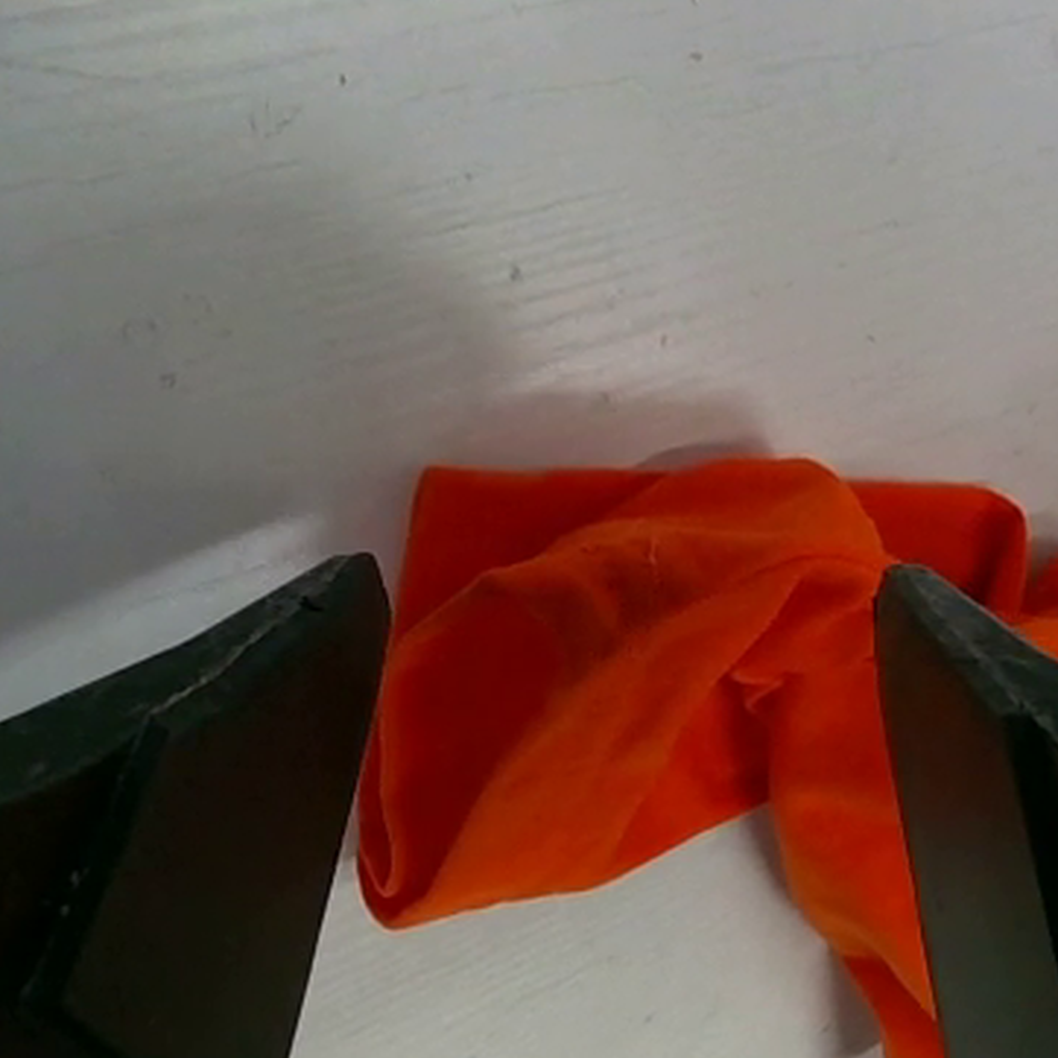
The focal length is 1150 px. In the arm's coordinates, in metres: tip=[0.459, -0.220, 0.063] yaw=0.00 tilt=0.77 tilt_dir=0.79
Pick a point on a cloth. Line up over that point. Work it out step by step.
Cloth: at (632, 664)
Where the gripper would land: (553, 536)
Error right in the picture ≈ 0.006 m
Error up in the picture ≈ -0.017 m
Picture right, in the arm's axes = (cos(yaw), sin(yaw)) = (cos(0.00), sin(0.00)) = (1.000, 0.000)
Picture up, in the arm's axes = (-sin(yaw), cos(yaw)) = (0.000, 1.000)
Move = error right * picture right + error up * picture up = 0.006 * (1.000, 0.000) + (-0.017) * (0.000, 1.000) = (0.006, -0.017) m
Goal = tip + move = (0.459, -0.220) + (0.006, -0.017) = (0.465, -0.237) m
Distance to move = sqrt(0.006^2 + (-0.017)^2) = 0.018 m
Lined up to begin with (within 0.02 m)? 0.018 < 0.02, so yes
